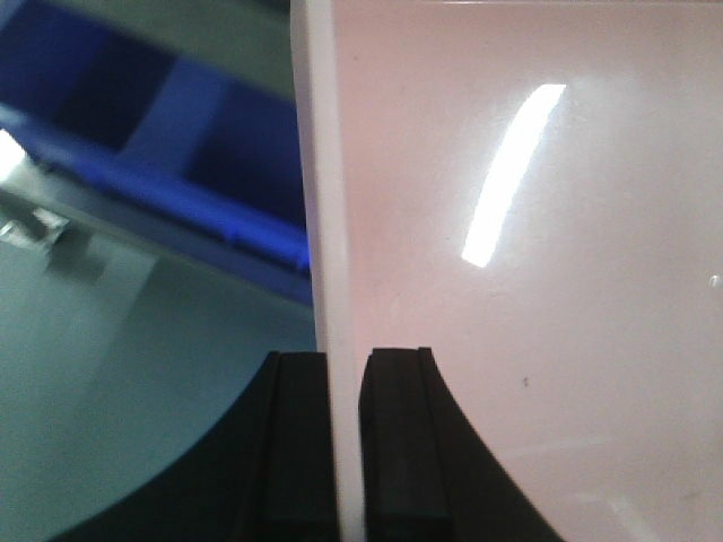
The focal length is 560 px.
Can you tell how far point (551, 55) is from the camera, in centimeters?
20.3 centimeters or so.
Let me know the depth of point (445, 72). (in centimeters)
It's 19.8 centimeters away.
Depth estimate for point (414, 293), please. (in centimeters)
Somewhere near 19.5 centimeters.
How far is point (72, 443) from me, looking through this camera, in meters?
It's about 1.001 meters away.
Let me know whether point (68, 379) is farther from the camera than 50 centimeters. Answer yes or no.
Yes
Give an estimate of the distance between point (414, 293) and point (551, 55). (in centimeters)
9.9 centimeters or so.
